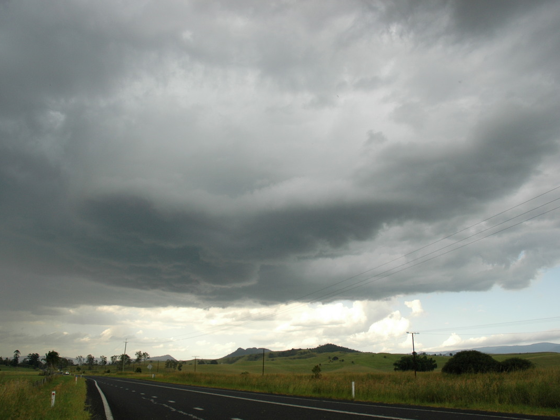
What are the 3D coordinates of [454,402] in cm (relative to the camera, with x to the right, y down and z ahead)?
(961, 1068, 2060)

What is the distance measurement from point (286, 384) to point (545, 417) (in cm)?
2398

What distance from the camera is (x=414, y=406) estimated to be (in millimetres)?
19155

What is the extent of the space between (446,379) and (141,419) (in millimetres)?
24083

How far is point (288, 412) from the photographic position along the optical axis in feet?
50.1

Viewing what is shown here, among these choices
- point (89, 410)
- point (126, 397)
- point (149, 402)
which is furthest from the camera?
point (126, 397)

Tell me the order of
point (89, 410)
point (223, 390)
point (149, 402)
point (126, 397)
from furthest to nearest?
1. point (223, 390)
2. point (126, 397)
3. point (149, 402)
4. point (89, 410)

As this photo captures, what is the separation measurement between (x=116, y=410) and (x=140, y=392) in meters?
16.9

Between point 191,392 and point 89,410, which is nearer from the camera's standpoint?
point 89,410

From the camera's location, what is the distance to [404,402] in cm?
2145

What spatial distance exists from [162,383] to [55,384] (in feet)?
45.5

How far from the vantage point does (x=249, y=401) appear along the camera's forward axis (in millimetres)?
20977

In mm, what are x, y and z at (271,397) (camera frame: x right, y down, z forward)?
(-590, 12795, 25390)

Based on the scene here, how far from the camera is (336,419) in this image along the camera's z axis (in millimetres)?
12845

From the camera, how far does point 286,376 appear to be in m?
44.1

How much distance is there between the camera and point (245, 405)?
18777mm

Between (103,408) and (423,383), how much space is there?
65.3 feet

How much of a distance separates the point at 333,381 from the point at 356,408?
51.3ft

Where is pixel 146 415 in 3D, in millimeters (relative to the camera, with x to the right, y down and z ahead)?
(-5718, 8846, 16037)

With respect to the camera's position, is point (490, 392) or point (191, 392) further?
point (191, 392)

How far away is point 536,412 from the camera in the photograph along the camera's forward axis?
54.6 feet

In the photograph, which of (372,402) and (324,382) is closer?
(372,402)

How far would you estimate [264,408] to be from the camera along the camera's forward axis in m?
17.0
